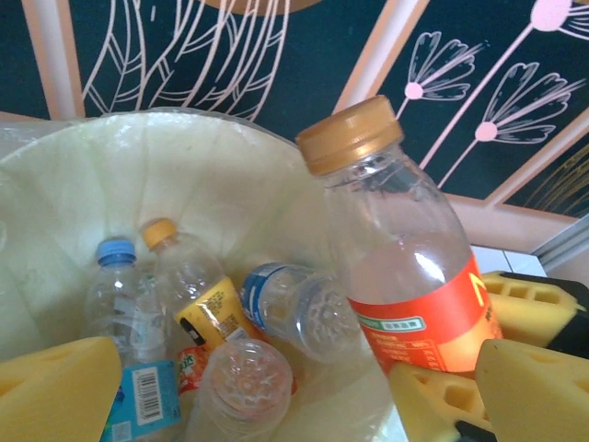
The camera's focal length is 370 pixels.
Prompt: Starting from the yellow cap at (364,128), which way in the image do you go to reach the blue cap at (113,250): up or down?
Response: down

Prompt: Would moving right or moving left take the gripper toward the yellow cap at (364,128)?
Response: right

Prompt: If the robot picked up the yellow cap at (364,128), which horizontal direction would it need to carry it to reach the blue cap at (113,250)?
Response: left

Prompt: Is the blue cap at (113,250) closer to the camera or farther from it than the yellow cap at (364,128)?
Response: farther

